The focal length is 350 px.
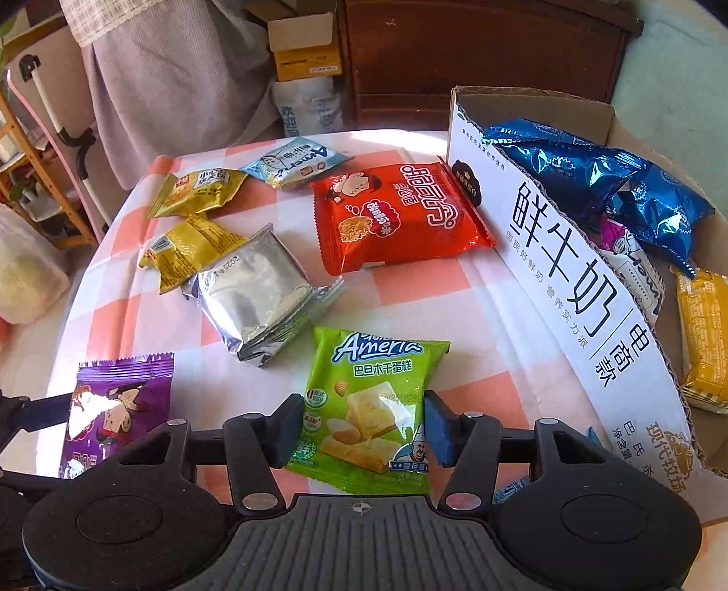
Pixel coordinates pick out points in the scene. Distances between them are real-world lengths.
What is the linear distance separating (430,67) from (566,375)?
0.482m

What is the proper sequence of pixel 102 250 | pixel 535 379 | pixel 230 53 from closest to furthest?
pixel 535 379, pixel 102 250, pixel 230 53

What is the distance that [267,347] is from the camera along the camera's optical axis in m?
0.171

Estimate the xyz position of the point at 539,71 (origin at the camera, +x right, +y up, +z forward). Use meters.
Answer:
(0.273, 0.357, 0.411)

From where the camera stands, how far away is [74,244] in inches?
26.82

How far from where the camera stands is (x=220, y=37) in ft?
1.484

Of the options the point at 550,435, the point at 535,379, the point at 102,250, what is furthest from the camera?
the point at 102,250

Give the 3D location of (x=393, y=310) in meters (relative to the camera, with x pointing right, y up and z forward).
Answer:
(0.017, -0.009, 0.197)

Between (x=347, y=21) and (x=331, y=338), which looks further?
(x=347, y=21)

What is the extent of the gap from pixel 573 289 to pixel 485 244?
2.51 inches

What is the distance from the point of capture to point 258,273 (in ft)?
0.594

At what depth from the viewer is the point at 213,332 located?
0.646ft

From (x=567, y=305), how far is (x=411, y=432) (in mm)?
104

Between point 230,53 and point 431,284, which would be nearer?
point 431,284

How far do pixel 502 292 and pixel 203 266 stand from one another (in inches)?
7.42

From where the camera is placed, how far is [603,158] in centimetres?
14.9

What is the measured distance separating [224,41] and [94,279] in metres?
0.497

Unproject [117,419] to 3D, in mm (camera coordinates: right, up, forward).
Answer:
(-125, -60, 135)

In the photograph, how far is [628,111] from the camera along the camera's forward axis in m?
0.382

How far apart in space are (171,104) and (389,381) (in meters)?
0.641

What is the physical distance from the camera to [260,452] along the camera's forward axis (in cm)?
7.3

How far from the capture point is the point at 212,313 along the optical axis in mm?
176

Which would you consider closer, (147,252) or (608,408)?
(608,408)
